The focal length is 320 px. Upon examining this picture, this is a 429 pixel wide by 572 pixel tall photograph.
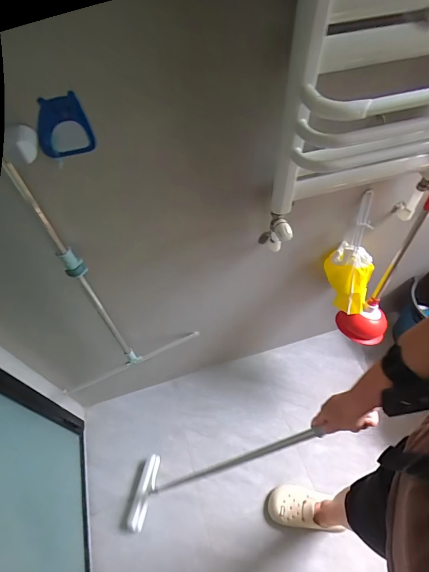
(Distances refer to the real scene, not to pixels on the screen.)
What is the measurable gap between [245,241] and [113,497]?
1.01m

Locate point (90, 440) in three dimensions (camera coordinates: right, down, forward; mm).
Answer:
(-486, 605, 1264)

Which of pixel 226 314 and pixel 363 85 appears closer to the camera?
pixel 363 85

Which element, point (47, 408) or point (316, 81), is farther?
point (47, 408)

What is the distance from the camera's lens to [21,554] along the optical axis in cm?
116.9

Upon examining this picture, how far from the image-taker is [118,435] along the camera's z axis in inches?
50.20

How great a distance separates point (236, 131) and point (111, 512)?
4.116ft

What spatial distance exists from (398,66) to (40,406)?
49.31 inches

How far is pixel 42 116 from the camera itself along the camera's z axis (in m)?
0.50

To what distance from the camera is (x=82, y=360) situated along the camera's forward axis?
3.411 feet

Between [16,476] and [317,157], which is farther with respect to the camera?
[16,476]

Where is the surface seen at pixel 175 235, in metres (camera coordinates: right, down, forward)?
(-0.118, -0.154, 0.979)

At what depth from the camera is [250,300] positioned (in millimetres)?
1233

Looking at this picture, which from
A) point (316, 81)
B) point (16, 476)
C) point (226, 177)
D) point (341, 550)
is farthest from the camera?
point (16, 476)

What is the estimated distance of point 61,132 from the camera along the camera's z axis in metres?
0.53

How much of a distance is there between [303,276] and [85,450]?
1064 millimetres

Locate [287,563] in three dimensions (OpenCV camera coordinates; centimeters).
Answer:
(23.3, 89.1, 103.5)

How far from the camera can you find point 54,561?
1.19 meters

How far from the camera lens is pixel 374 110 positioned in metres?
0.50

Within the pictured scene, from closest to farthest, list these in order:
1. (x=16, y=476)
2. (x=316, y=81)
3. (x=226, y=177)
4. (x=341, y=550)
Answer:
(x=316, y=81)
(x=226, y=177)
(x=341, y=550)
(x=16, y=476)

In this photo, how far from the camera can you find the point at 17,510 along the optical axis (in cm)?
120.3

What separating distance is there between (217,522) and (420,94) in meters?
1.30

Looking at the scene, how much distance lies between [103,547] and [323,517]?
724mm
